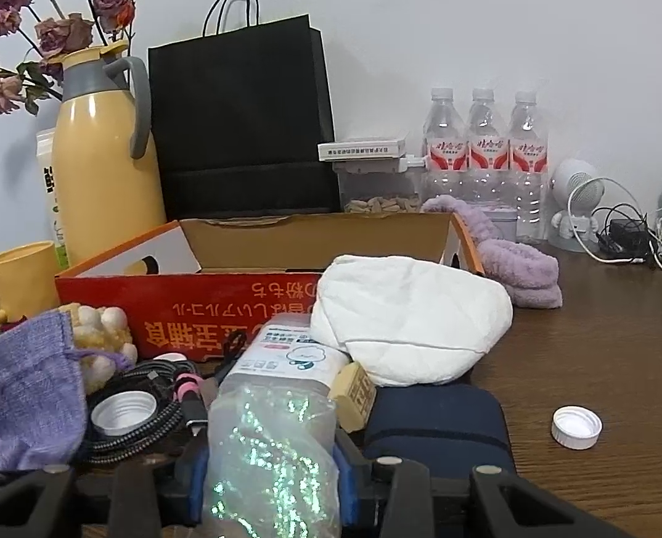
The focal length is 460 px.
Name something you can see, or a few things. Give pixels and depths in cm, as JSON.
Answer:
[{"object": "navy pouch", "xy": [438, 422], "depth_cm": 19.2}, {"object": "purple knitted drawstring pouch", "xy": [32, 397], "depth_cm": 20.3}, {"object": "white cap", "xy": [576, 427], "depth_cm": 21.5}, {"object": "open red-and-orange cardboard box", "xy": [210, 293], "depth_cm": 30.5}]

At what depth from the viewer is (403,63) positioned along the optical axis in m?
0.645

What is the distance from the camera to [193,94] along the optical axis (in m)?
0.604

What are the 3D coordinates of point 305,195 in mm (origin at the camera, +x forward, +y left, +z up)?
(609, 33, 98)

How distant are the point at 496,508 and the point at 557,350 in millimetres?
293

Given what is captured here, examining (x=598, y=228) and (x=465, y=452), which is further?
(x=598, y=228)

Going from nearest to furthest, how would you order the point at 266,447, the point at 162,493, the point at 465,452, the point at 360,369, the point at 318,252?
the point at 162,493 → the point at 266,447 → the point at 465,452 → the point at 360,369 → the point at 318,252

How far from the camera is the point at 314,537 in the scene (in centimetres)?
9.0

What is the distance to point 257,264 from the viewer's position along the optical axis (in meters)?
0.540

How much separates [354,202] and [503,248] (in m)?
0.230

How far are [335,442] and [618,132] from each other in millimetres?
735

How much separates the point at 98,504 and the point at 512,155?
2.159 ft

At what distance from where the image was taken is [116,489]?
0.239 ft

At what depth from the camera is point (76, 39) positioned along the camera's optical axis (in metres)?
0.508

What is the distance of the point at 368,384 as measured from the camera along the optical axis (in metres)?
0.227

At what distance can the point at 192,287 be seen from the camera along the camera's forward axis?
0.306 metres

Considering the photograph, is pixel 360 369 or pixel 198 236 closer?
pixel 360 369

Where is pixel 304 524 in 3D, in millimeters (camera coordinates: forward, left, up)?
(92, 5, -57)
